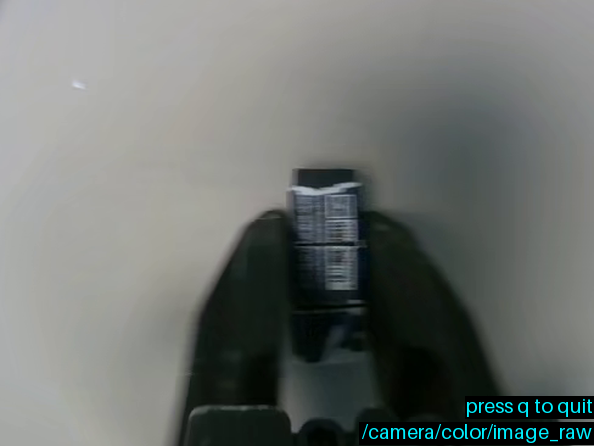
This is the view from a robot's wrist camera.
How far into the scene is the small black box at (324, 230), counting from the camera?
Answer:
107 mm.
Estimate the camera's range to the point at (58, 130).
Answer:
118 mm.
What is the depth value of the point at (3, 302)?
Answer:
118 mm.
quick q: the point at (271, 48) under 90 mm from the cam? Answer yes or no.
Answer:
No.
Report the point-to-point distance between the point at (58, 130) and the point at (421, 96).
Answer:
93 mm.
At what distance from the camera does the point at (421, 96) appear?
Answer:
124 mm.
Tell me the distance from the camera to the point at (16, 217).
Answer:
118 mm.
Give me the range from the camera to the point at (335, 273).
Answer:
106 mm.
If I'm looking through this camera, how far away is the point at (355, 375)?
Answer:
121 mm.
